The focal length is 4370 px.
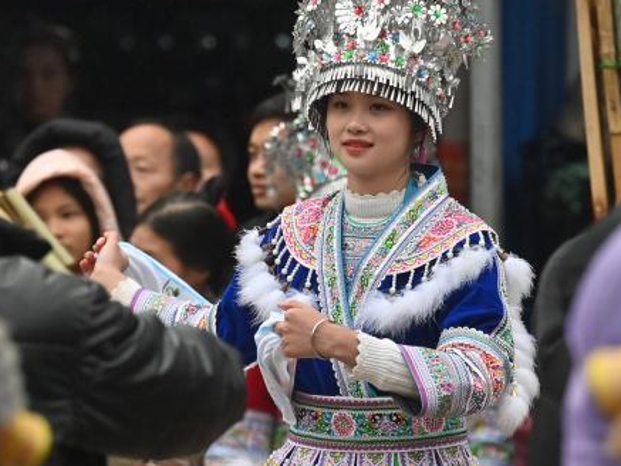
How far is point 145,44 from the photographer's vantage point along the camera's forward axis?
21.0 metres

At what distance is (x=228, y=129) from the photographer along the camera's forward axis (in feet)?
68.5

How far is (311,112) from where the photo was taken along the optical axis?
417 inches

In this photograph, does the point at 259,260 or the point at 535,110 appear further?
the point at 535,110

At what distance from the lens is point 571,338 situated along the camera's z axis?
5.35 m

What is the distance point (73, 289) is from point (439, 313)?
3.01 metres

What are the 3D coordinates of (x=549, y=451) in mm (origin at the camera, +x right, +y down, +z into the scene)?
(379, 346, 6939)

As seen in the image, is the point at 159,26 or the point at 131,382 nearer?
the point at 131,382

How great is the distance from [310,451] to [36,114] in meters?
7.36

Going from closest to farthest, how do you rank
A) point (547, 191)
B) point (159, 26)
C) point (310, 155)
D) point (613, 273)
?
point (613, 273) < point (310, 155) < point (547, 191) < point (159, 26)

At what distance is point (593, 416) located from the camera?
16.8 feet

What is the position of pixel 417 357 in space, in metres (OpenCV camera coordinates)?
(0.23, 0.27, 9.39)

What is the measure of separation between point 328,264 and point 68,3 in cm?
1064

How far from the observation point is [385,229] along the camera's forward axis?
1001 cm

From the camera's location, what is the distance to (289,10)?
69.6 ft

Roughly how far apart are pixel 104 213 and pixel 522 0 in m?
6.35

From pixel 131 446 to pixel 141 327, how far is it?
256mm

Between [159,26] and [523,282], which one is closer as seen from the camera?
[523,282]

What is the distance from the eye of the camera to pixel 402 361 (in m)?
9.39

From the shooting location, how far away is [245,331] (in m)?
10.1

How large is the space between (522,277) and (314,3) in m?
0.88

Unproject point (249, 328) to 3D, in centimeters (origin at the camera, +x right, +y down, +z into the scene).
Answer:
(-14, 22, 1011)

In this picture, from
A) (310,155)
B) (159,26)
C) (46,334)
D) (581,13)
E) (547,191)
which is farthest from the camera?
(159,26)
